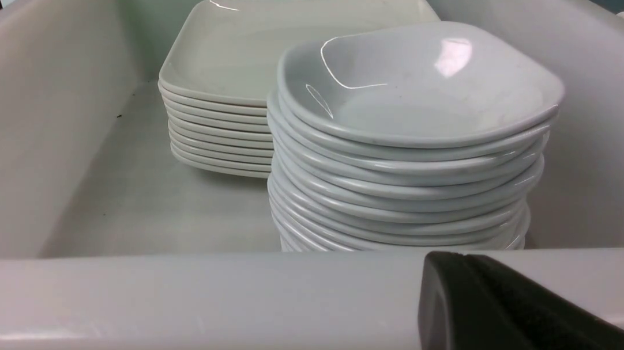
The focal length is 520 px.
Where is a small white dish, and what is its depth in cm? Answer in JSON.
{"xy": [424, 86], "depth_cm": 28.7}
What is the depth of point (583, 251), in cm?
13.2
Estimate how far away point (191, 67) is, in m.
0.447
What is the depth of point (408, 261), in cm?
13.3
